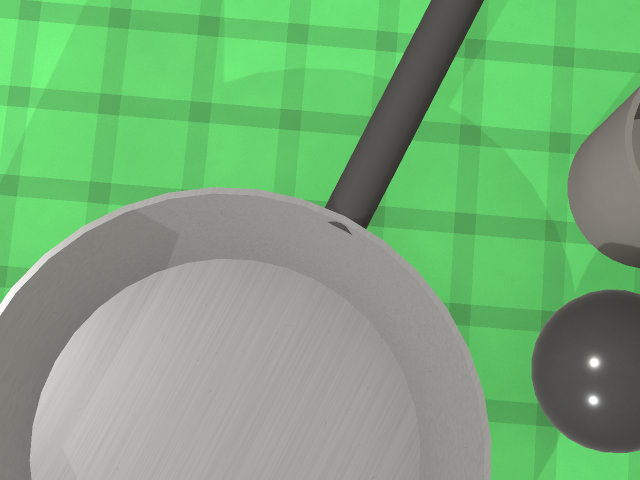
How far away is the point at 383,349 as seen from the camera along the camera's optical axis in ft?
1.808

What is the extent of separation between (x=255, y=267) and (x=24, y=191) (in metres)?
0.121

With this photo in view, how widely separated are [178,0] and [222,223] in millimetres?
127

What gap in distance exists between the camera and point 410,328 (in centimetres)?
53.4

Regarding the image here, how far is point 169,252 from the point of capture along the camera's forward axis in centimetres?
54.6

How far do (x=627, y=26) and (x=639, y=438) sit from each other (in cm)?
21.9

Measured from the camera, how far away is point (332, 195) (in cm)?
52.7

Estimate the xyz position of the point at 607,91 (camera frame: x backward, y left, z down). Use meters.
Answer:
(-0.581, -0.147, -0.076)

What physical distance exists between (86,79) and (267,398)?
18.5cm

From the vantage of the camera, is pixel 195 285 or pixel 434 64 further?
pixel 195 285

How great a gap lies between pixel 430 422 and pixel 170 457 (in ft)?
0.409

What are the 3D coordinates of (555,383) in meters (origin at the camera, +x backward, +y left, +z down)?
(-0.499, -0.104, 0.063)

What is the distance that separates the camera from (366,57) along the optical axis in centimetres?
58.0

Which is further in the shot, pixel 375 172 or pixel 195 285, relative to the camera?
pixel 195 285

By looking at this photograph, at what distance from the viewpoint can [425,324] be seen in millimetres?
525

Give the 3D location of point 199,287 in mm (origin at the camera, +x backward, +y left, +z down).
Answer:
(-554, 59, 23)

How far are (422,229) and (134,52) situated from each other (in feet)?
0.563

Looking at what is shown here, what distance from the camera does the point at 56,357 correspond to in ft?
1.788

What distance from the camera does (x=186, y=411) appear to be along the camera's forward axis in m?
0.543

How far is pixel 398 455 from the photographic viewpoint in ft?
1.781
